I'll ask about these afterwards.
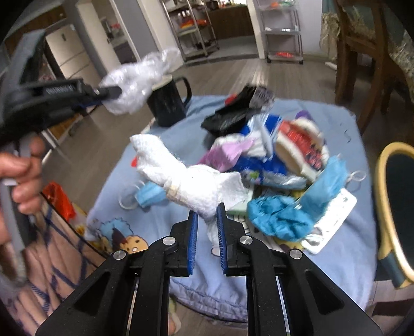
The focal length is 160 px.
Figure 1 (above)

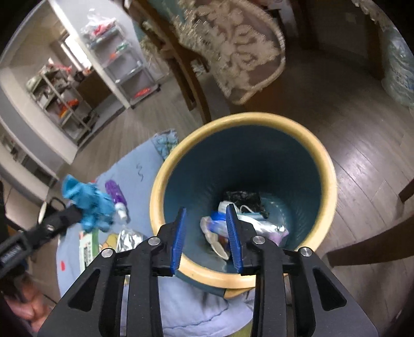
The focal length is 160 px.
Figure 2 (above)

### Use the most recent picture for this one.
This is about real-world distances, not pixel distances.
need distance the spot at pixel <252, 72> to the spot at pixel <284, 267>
That's roughly 0.238 metres.

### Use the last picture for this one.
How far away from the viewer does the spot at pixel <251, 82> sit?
Maybe 0.214 metres.

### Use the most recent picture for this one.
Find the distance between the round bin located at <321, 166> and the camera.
The camera is 0.163 metres from the round bin located at <321, 166>.

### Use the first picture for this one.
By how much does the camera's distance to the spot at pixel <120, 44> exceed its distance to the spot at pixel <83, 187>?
1.416 metres.

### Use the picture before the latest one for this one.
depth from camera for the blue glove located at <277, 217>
0.160 metres, roughly.

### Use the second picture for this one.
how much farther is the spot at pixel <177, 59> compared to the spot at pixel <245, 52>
Estimated 0.246 metres.

